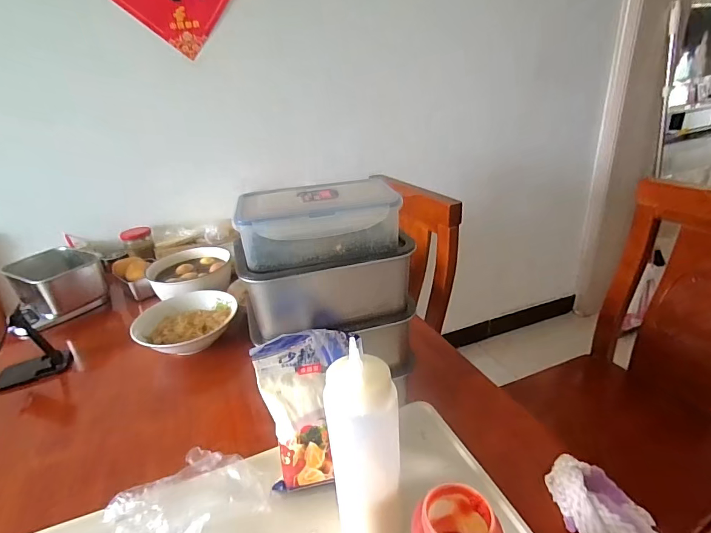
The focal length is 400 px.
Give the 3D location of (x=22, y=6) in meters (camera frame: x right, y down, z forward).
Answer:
(-1.181, -0.918, 1.402)

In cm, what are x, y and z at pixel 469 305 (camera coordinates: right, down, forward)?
(58.3, 20.5, 207.7)

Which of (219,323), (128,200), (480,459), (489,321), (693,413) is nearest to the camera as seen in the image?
(480,459)

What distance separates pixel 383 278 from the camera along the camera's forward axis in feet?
1.66

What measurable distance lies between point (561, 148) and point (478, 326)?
0.94 m

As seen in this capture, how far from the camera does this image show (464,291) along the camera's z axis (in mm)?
2084

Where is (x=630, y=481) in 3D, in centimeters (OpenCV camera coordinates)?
(71.4, 56.2, 105.7)

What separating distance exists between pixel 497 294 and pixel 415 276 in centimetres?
110.9

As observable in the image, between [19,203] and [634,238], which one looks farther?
[19,203]

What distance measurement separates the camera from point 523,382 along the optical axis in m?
1.29

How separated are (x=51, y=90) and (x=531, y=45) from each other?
1.92m

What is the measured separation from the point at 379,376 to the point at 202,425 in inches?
15.09

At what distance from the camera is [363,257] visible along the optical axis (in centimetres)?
48.8

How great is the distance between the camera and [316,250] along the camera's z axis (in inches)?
18.53

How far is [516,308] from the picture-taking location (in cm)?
204.5

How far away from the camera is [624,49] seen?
1.69 meters

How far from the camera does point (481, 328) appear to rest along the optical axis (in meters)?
2.03

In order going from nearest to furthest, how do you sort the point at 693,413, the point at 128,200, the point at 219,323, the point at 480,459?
1. the point at 480,459
2. the point at 219,323
3. the point at 693,413
4. the point at 128,200

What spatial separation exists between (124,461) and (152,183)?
1172 millimetres

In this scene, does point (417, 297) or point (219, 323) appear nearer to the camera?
point (219, 323)

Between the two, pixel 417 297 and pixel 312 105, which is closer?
pixel 417 297

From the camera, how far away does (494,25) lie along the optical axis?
1.82 metres

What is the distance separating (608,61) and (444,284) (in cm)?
139.9
